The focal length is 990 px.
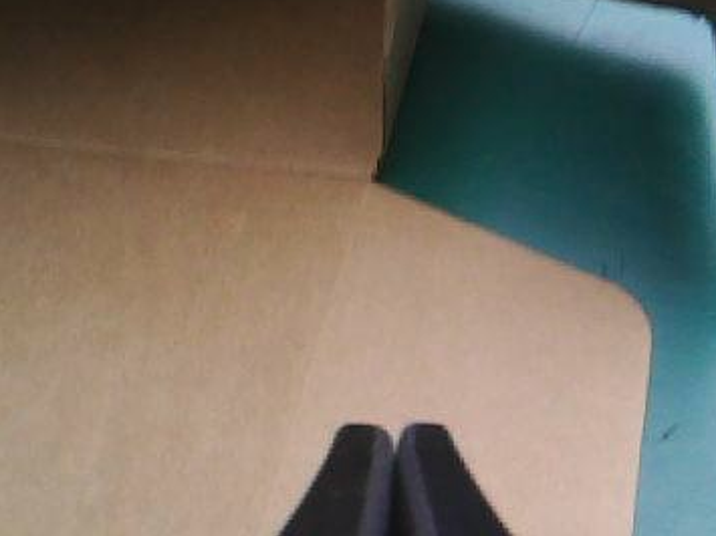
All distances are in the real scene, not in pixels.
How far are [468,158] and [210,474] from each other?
0.436 feet

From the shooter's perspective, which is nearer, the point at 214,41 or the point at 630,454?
the point at 630,454

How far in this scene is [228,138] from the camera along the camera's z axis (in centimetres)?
35.7

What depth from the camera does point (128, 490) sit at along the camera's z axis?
0.293 metres

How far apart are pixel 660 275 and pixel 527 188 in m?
0.052

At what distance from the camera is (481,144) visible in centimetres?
33.8

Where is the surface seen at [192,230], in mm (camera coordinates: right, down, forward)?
(-56, -13, 339)

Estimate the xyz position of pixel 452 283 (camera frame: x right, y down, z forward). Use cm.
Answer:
(3.0, 0.5, 31.1)

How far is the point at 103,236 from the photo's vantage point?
343mm

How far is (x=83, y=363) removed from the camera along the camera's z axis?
12.52 inches

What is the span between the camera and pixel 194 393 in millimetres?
306

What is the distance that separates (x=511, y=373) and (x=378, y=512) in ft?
0.658

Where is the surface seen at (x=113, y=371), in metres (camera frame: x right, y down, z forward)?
(-0.076, 0.032, 0.315)

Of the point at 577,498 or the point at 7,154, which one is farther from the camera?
the point at 7,154

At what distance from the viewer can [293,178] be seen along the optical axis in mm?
343

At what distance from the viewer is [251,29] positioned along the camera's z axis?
384 millimetres

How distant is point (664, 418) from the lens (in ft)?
0.911

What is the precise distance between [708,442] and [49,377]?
198mm

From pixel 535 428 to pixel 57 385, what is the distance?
0.148 metres

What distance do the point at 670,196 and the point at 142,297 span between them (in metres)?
0.173
